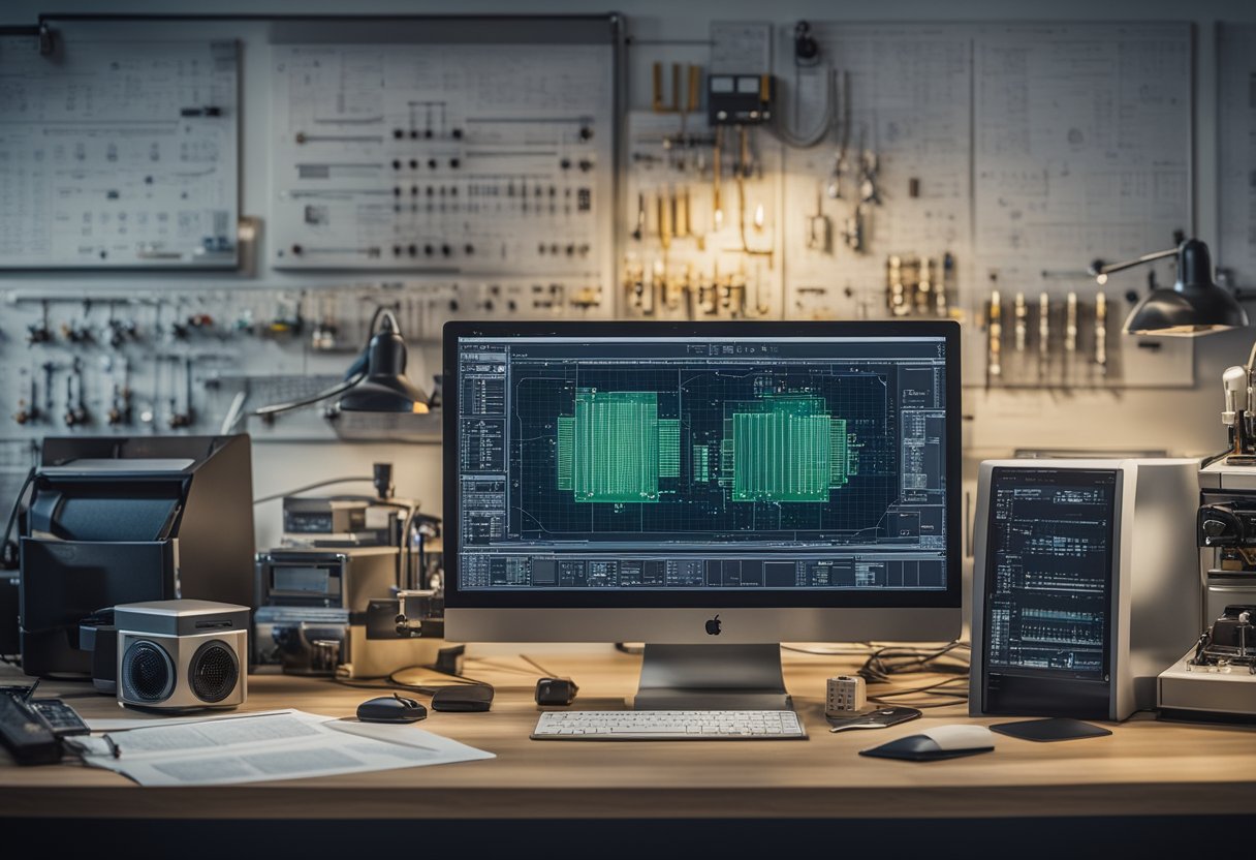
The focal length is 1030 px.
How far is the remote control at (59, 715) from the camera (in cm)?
142.4
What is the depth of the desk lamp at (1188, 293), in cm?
205.7
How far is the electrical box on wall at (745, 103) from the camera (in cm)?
238.3
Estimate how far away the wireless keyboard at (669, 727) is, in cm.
148.3
